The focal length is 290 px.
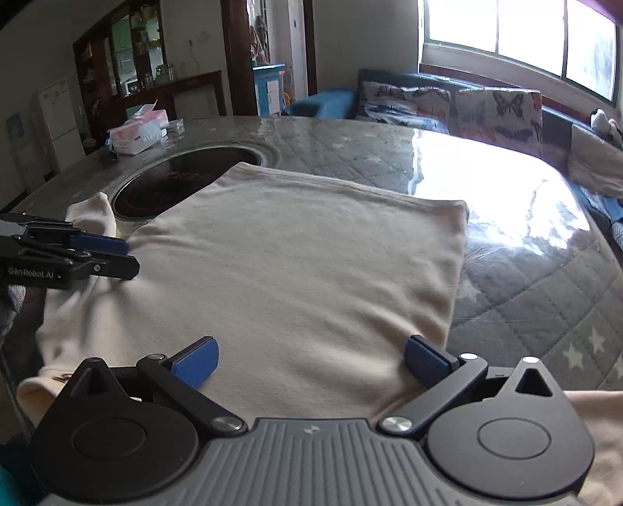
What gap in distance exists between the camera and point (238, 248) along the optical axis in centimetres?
23.2

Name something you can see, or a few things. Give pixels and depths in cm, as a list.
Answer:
- white tissue box [134, 134]: 49.2 cm

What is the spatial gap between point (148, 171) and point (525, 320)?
55.2 centimetres

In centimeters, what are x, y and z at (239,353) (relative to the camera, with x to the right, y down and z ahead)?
(-4.1, 4.7, 15.8)

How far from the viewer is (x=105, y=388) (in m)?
0.063

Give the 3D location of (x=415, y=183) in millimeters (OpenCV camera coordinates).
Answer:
(124, -105, 320)

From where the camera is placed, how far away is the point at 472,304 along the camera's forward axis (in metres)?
0.181

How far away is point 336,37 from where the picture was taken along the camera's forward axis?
1612 millimetres

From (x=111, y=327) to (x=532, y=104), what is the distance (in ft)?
6.975

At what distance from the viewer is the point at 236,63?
6.789 feet

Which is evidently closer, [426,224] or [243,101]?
[426,224]

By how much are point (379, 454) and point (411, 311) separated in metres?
0.133

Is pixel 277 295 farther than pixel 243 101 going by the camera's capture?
No

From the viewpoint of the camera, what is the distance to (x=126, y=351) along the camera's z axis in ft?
0.515

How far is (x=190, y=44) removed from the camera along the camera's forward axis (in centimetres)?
197.8

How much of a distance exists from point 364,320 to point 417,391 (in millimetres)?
54

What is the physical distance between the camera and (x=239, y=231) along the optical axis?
24.8 centimetres
